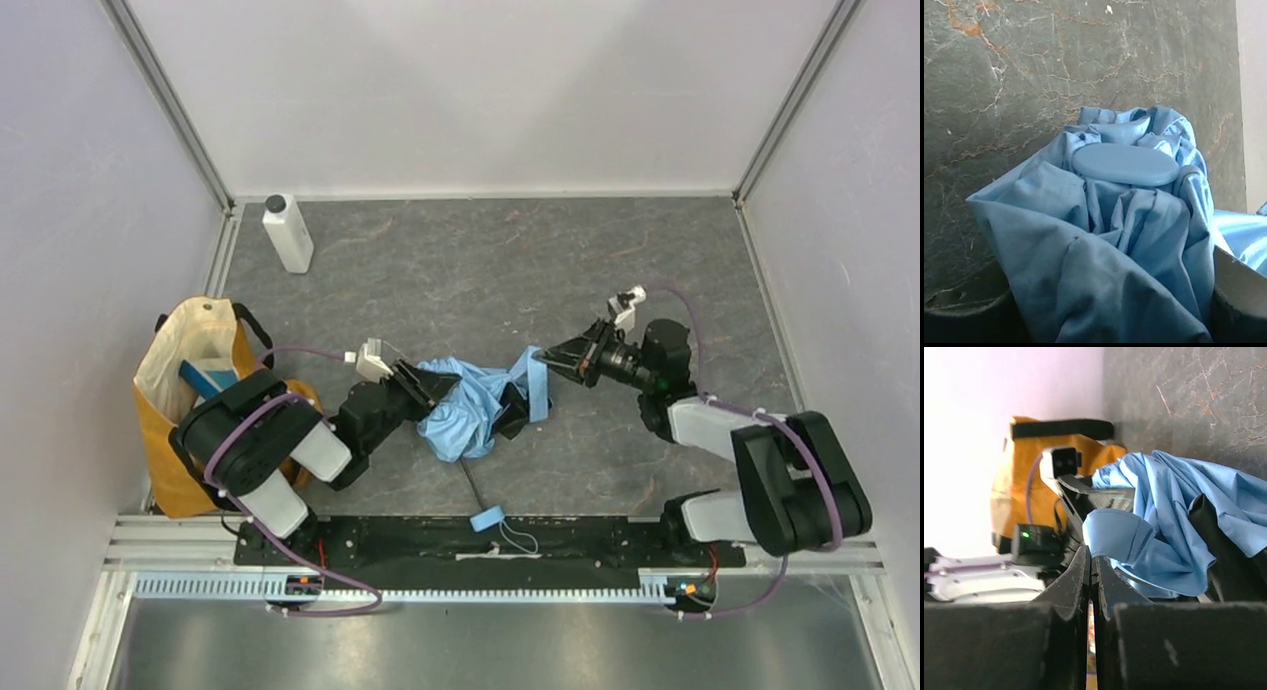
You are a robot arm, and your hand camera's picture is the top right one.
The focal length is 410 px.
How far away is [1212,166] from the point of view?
0.504 metres

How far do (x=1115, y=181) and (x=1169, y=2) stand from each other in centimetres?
34.8

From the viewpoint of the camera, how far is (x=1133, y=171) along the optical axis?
0.093m

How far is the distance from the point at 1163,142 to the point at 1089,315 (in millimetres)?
52

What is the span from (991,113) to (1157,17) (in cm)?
23.6

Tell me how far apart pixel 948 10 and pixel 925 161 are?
2.37 inches

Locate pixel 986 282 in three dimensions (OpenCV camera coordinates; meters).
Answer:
(-0.023, 0.023, 0.087)

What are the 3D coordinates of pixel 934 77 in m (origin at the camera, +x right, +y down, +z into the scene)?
(-0.059, -0.035, 0.154)

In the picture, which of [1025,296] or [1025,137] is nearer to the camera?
[1025,296]

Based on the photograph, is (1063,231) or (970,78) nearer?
(1063,231)

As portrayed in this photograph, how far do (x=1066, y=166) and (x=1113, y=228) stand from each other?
0.069ft

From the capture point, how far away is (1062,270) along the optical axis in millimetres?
79

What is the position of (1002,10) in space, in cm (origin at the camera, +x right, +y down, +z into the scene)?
(-4.2, -7.3, 18.7)

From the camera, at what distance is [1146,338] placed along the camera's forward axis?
7.5 centimetres

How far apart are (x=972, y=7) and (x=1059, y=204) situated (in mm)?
120

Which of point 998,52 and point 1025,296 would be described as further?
point 998,52

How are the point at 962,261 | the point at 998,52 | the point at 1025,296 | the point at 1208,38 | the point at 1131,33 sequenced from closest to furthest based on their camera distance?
the point at 1025,296
the point at 962,261
the point at 998,52
the point at 1131,33
the point at 1208,38

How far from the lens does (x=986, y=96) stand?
6.93 inches

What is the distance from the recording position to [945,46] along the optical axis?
15.9 centimetres

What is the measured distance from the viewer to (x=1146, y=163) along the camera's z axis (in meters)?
0.095

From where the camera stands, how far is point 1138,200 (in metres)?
0.088

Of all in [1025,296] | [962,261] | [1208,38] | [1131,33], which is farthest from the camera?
[1208,38]

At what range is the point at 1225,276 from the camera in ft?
0.282
